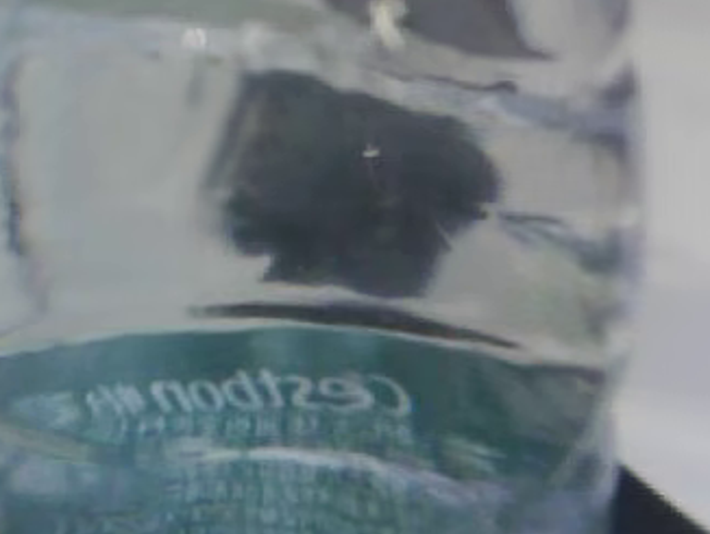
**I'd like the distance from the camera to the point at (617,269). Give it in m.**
About 0.517 m.

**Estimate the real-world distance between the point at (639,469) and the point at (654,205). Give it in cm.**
roughly 15.8 cm

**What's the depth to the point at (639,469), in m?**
0.442 m, roughly.

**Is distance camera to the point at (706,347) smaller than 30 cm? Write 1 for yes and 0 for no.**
0

